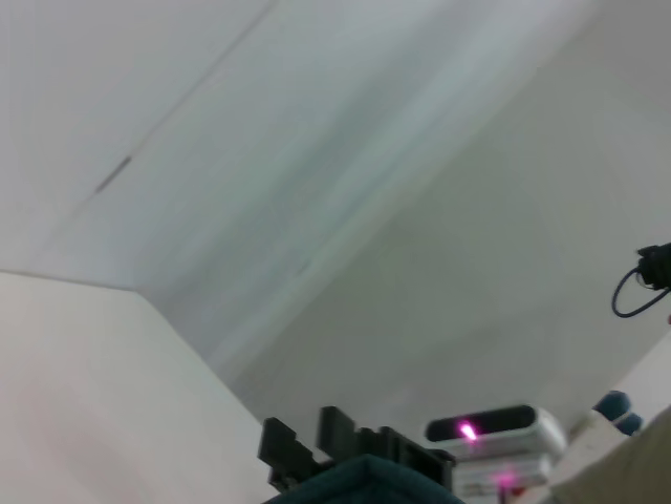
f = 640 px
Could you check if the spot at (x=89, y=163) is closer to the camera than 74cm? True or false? True.
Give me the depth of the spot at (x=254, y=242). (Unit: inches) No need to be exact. The distance between the lens and the spot at (x=254, y=242) is 37in.
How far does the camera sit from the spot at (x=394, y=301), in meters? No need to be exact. Seen from the camera, the spot at (x=394, y=301) lies at a depth of 1.57m.
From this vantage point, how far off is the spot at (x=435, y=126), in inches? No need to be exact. The depth of the spot at (x=435, y=126) is 47in.
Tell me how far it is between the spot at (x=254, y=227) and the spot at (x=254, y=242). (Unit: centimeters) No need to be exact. From the spot at (x=254, y=227) to the spot at (x=254, y=242) it is 5cm.
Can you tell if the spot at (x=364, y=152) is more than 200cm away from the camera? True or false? False.
